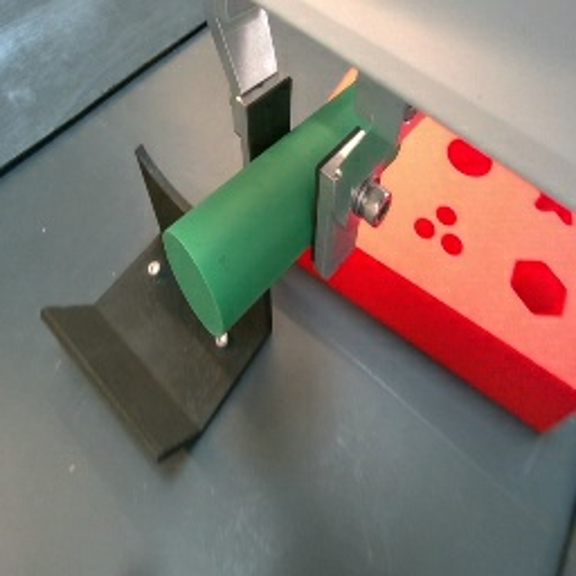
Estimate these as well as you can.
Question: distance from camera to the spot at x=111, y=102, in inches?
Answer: 15.3 in, roughly.

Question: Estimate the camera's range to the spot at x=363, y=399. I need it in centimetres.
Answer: 24.8 cm from the camera.

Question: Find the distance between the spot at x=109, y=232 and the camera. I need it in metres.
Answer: That's 0.311 m.

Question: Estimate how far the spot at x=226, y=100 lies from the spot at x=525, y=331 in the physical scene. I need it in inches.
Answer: It comes to 12.9 in.

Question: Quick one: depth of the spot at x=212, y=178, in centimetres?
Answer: Depth: 33.9 cm.

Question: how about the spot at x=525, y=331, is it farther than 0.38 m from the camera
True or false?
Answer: false

